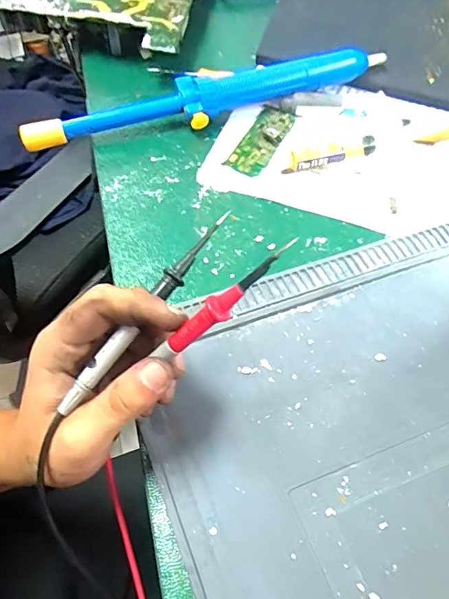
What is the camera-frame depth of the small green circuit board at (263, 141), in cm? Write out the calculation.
Edges: (283, 110), (239, 172)
Actual size across the line of sight ≈ 6.6 cm
Size in pixels = √((283 − 239)² + (172 − 110)²) = 76 px
Focal length ≈ 430 px
Depth = focal length × actual size ÷ size in pixels = 430 × 6.6 ÷ 76 = 37.3 cm
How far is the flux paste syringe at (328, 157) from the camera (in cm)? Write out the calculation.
Edges: (287, 161), (375, 146)
Actual size across the line of sight ≈ 7.4 cm
Size in pixels = √((375 − 287)² + (161 − 146)²) = 89 px
Depth = focal length × actual size ÷ size in pixels = 430 × 7.4 ÷ 89 = 35.8 cm
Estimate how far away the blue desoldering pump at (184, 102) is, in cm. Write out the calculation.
Edges: (19, 127), (380, 65)
Actual size across the line of sight ≈ 31.5 cm
Size in pixels = √((380 − 19)² + (127 − 65)²) = 366 px
Depth = focal length × actual size ÷ size in pixels = 430 × 31.5 ÷ 366 = 37.0 cm
